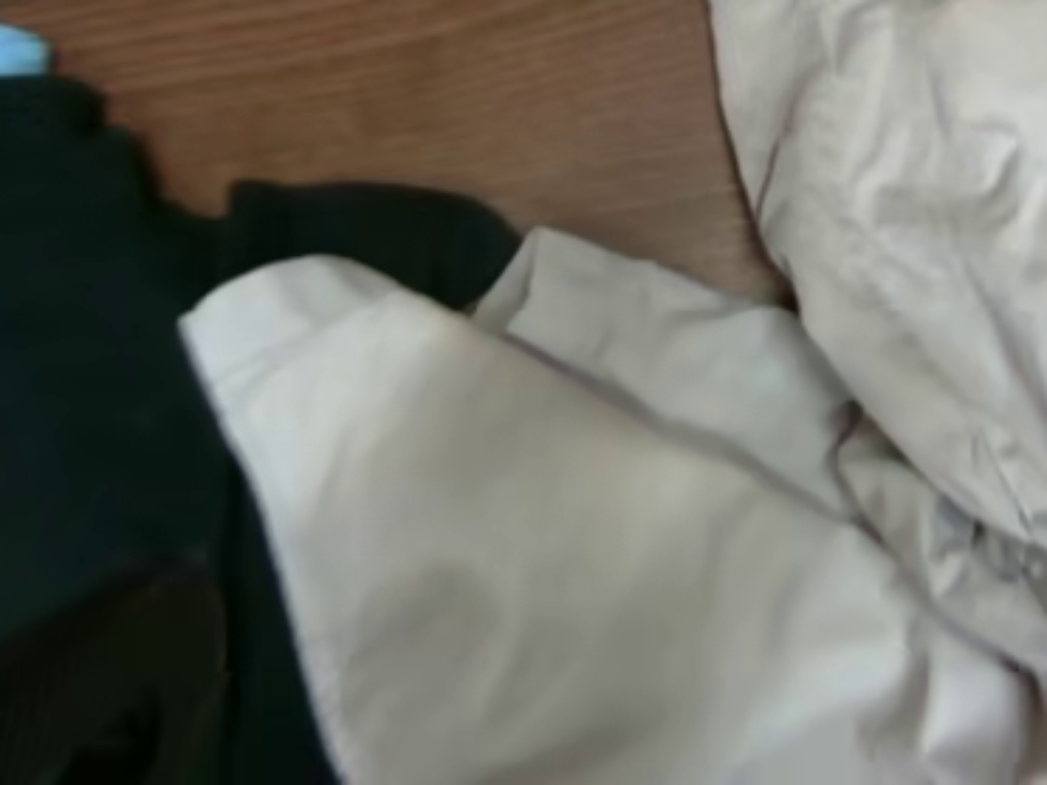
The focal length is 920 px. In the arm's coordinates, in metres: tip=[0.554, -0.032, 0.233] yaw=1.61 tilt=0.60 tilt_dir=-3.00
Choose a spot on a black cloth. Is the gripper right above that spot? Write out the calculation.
Black cloth: at (15, 461)
Where the gripper would land: (703, 468)
Error right in the image ≈ -0.238 m
Error up in the image ≈ 0.000 m
Image right, in the arm's axes = (cos(yaw), sin(yaw)) = (cos(1.61), sin(1.61)) = (-0.039, 0.999)
Image up, in the arm's axes = (-sin(yaw), cos(yaw)) = (-0.999, -0.039)
Move = error right × image right + error up × image up = -0.238 × (-0.039, 0.999) + 0.000 × (-0.999, -0.039) = (0.009, -0.238) m
Target = tip + move = (0.554, -0.032) + (0.009, -0.238) = (0.563, -0.270) m
Length of the move = √(0.009² + (-0.238)²) = 0.238 m
Lined up (within 0.02 m)? 0.238 ≥ 0.02, so no
